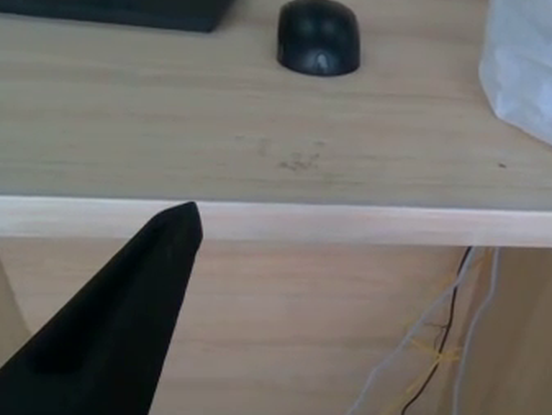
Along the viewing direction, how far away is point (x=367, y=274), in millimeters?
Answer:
810 millimeters
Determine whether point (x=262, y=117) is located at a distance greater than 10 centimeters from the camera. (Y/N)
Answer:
Y
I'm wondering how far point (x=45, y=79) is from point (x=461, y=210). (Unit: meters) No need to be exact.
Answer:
0.22 meters
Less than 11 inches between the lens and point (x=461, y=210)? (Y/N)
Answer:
Y
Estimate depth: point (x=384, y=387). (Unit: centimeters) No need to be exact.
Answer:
95 centimeters
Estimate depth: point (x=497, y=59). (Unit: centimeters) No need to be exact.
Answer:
27 centimeters
